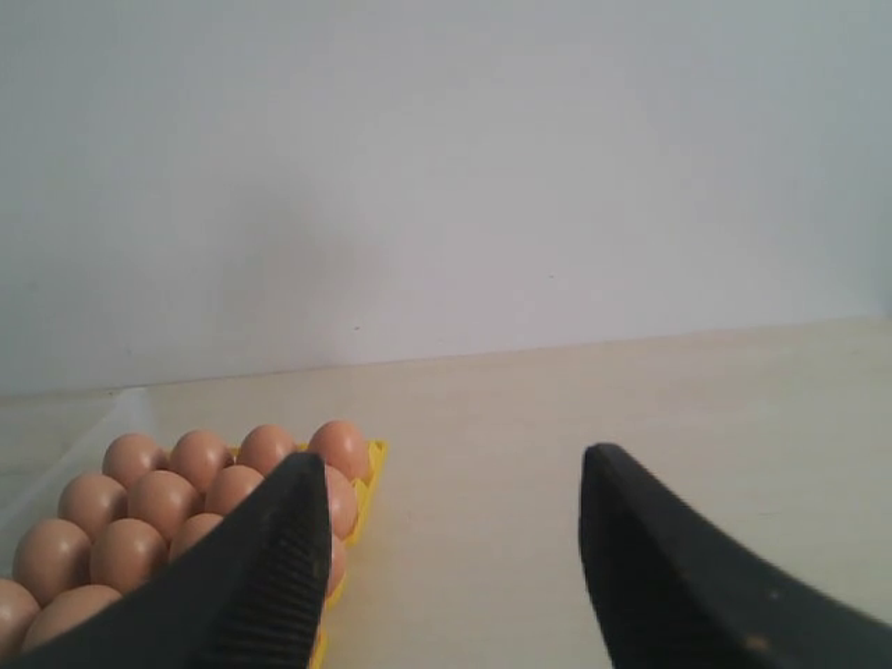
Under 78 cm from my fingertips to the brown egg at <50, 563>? yes
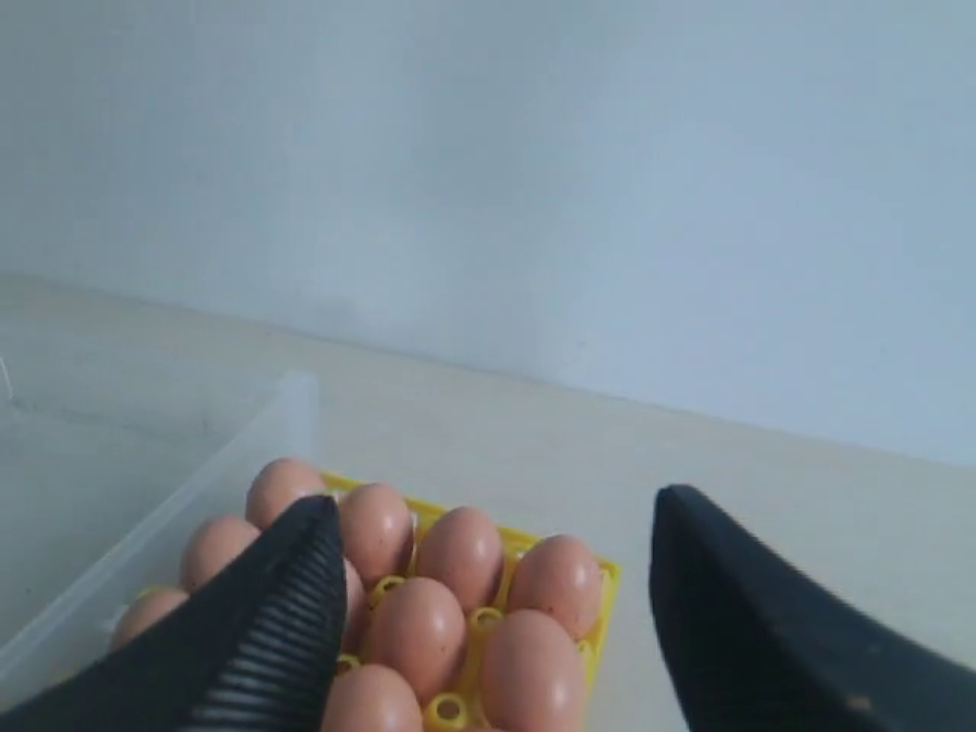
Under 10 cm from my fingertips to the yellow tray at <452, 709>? no
